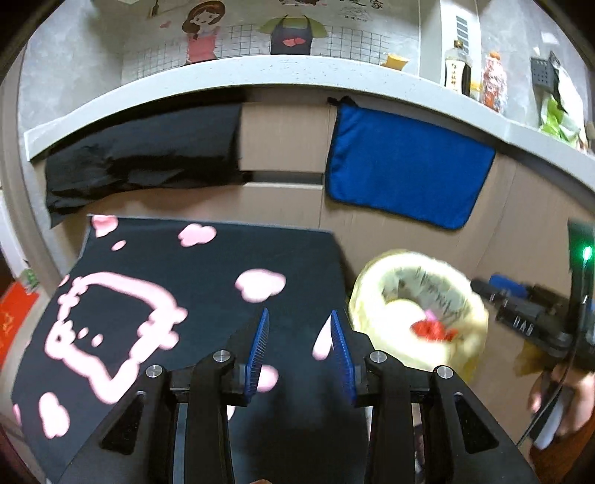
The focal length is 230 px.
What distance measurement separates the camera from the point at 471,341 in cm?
24.3

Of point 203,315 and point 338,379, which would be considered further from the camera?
point 203,315

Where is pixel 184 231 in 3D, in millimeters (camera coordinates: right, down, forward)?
(-241, -43, 441)

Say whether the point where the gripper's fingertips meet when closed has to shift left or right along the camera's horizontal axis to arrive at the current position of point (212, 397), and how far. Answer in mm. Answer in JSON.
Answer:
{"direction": "left", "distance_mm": 26}

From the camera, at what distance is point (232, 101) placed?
1.047 feet

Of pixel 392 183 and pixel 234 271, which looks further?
pixel 392 183

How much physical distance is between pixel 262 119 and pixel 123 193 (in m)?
0.37

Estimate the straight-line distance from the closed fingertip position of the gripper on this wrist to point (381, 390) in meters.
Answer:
0.08

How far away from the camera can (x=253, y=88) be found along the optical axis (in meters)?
0.31

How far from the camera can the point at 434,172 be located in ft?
1.24

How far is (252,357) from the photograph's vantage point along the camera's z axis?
81 millimetres

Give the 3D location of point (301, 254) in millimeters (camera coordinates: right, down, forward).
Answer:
(4, 4, 404)

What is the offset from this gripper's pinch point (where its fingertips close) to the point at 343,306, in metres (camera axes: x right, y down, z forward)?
(0.064, 0.044, 0.186)

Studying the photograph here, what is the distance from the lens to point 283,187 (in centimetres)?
41.8

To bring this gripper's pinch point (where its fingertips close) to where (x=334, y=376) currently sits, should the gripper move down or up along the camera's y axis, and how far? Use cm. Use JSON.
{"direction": "down", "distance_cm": 10.9}

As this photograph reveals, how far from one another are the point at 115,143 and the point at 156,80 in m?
0.15

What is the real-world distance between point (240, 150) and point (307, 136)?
4.82 inches

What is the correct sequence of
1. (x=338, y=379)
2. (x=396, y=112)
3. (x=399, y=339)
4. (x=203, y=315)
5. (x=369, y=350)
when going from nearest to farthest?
(x=369, y=350) → (x=338, y=379) → (x=399, y=339) → (x=203, y=315) → (x=396, y=112)

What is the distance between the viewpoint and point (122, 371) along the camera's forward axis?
0.20 metres

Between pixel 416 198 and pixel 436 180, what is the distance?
0.195 ft

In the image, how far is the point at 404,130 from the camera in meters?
0.34

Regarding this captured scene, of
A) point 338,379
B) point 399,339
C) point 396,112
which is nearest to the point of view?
point 338,379

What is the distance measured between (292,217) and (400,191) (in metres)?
0.22

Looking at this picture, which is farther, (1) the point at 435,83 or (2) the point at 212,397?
(1) the point at 435,83

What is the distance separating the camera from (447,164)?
0.36 metres

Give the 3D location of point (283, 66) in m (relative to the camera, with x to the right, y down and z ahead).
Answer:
(-0.023, -0.286, 0.268)

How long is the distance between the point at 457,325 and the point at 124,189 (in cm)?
72.2
